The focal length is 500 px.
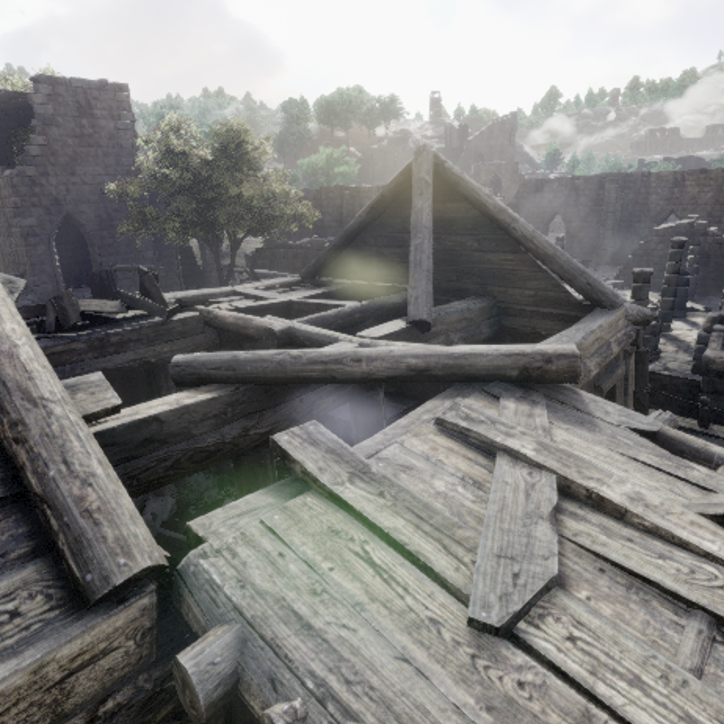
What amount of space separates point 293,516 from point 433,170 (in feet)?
30.9

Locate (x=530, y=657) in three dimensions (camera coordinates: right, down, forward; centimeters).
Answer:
(91, 158, 278)

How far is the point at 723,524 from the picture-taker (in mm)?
3890

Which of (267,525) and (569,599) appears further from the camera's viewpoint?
(267,525)

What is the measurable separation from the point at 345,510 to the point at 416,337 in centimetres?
552

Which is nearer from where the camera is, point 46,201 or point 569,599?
point 569,599

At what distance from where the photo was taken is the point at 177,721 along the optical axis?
3.05 m

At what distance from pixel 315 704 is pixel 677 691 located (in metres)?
1.85

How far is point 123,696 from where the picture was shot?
9.05 ft

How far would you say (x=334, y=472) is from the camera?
385 cm

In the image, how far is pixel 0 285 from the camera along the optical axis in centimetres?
394

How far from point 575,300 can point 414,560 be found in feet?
26.1

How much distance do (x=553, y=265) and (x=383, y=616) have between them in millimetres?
8455

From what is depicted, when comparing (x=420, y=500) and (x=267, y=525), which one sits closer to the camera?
(x=267, y=525)

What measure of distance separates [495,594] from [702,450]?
3.34m

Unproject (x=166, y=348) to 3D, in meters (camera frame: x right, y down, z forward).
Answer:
(-3.73, -0.27, 9.54)

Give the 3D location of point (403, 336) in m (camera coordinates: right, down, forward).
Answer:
(0.71, -0.45, 8.54)

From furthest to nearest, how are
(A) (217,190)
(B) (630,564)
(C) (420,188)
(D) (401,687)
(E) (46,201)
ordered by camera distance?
(E) (46,201), (A) (217,190), (C) (420,188), (B) (630,564), (D) (401,687)

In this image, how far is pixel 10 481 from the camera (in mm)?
3153

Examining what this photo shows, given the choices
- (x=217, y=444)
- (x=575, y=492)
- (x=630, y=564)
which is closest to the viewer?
(x=630, y=564)

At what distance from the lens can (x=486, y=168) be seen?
67.6m

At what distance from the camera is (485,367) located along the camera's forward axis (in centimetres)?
571

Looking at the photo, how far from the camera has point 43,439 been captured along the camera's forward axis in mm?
3100
